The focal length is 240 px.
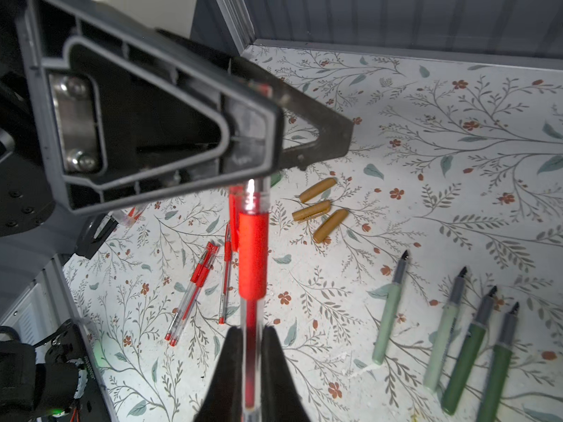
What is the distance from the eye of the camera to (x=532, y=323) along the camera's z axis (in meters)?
0.254

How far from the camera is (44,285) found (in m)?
0.479

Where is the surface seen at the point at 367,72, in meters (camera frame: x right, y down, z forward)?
(0.157, -0.240, 0.458)

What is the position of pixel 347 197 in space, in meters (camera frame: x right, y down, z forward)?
(0.094, -0.018, 0.360)

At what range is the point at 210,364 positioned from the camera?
31.2 centimetres

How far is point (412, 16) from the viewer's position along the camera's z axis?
1.372ft

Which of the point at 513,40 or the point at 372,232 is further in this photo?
the point at 513,40

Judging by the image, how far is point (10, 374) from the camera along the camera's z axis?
266 mm

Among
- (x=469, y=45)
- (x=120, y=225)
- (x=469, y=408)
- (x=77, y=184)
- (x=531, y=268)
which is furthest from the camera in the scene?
(x=120, y=225)

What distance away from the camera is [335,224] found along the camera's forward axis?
341mm

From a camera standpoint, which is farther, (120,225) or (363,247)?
(120,225)

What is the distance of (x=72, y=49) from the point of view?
0.056 metres

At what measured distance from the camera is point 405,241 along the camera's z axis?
0.313m

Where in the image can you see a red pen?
[252,255]

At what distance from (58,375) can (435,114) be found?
0.665 metres

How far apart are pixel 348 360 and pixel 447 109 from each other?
0.354 m

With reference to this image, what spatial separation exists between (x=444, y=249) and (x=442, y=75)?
0.274 m

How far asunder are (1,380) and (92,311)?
153 millimetres
